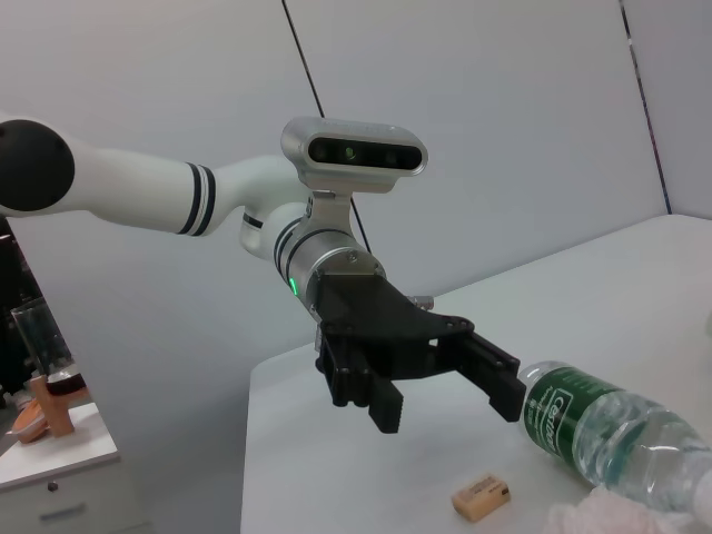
| the eraser distance from viewpoint (millimeters) | 435 |
| object length the eraser (millimeters) | 36 |
